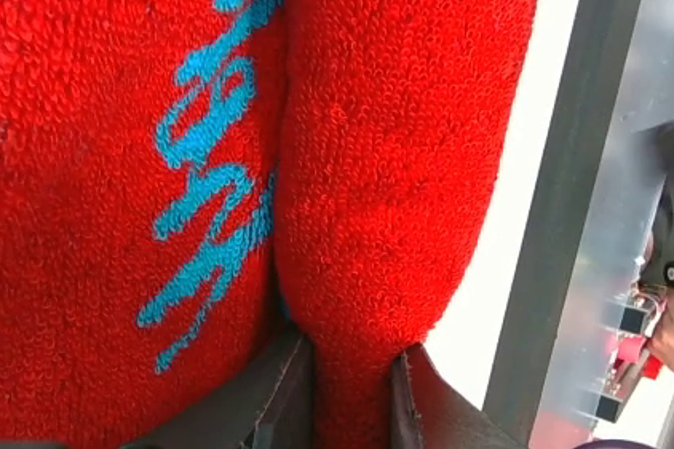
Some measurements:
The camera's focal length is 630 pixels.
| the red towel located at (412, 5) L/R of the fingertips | Right |
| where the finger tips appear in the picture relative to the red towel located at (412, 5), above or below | Below |
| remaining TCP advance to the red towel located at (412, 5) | 21 millimeters |
